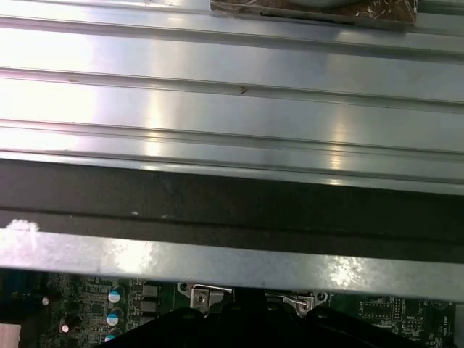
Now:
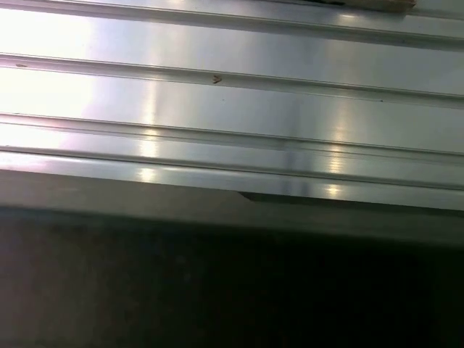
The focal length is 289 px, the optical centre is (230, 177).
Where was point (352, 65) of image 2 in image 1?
[361, 77]
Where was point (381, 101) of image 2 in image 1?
[386, 107]
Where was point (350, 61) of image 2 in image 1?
[359, 73]
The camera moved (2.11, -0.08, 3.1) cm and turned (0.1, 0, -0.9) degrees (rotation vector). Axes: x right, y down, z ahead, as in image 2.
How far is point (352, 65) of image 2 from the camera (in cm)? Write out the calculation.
In image 1: (361, 77)
Lens distortion: small
Without the rotation = (361, 77) rotated by (-0.1, 0, 0.9) degrees = (362, 80)
Disparity in y = 80 - 65 = 15 px
Pixels from centre = 80 - 177 = -97 px
Depth = (focal length · move down - pixels from centre · move ahead) / disparity = (289 · (-0.08) - (-97) · 3.1) / 15 = (-23.12 - (-300.7)) / 15 = 277.58 / 15 = 18.5 cm
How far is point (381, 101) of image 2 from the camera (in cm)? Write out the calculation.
In image 1: (386, 107)
Lens distortion: small
Without the rotation = (386, 107) rotated by (-0.1, 0, 0.9) degrees = (387, 110)
Disparity in y = 110 - 101 = 9 px, too small to triangulate
Estimated depth ≈ 19.9 cm
